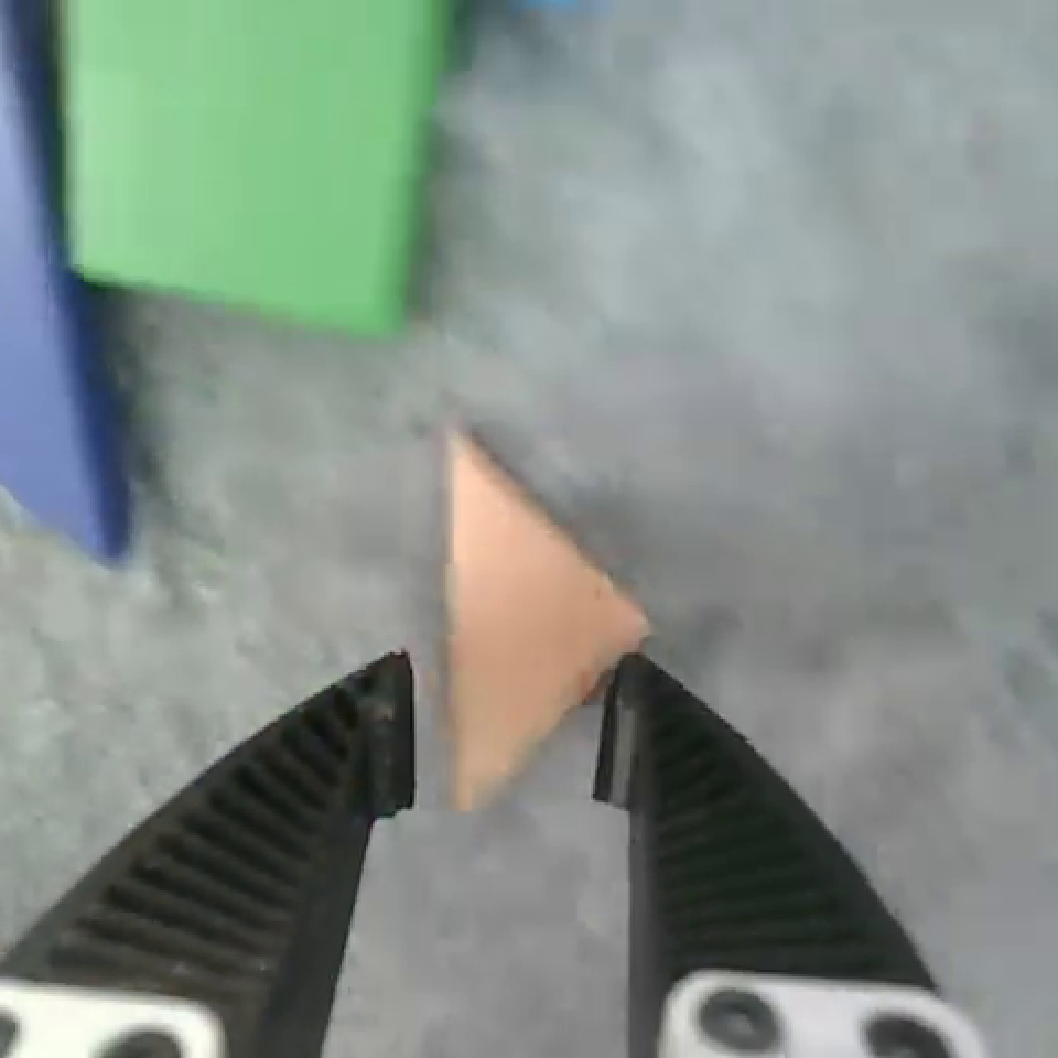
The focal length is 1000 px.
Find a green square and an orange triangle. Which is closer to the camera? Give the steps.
Green square: at (247, 133), depth ≈ 9.9 cm
Orange triangle: at (538, 618), depth ≈ 12.3 cm
Compare the depths: 9.9 < 12.3
Answer: green square
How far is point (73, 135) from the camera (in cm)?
10.0
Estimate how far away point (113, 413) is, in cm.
12.1
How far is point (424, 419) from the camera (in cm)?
12.0
